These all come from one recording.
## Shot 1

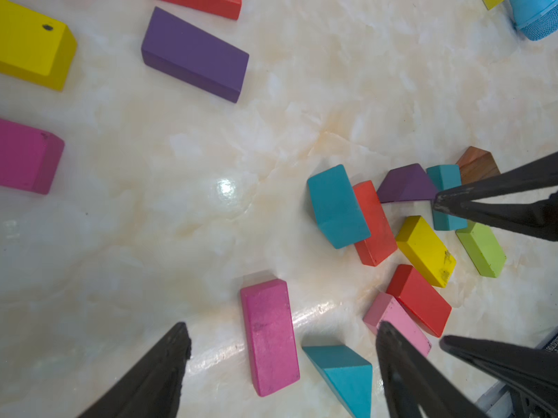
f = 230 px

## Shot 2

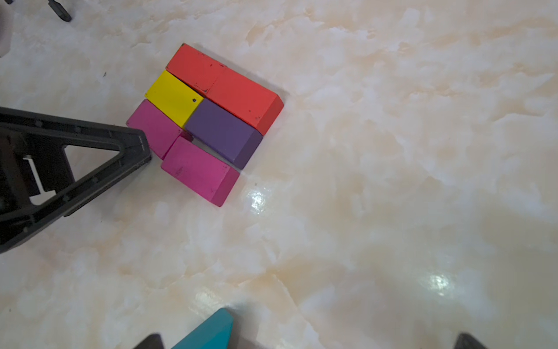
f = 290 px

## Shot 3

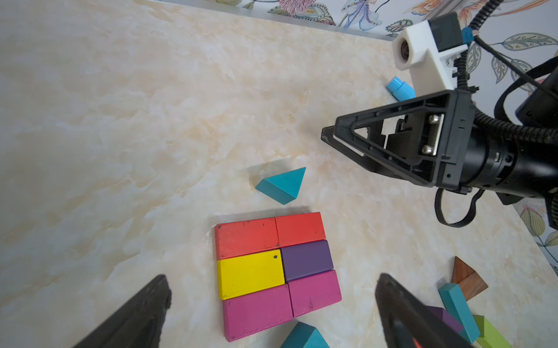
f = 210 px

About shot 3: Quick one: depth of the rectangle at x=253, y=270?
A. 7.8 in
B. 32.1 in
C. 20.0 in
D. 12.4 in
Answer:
A.
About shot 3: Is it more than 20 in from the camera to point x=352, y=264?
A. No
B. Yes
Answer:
A.
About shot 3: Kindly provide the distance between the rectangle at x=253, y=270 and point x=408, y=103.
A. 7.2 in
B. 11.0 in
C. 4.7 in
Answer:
A.
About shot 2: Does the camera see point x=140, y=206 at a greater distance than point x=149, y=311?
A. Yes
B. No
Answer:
A.
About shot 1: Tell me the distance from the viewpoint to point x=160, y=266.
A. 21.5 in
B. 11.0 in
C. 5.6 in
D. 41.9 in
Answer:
C.
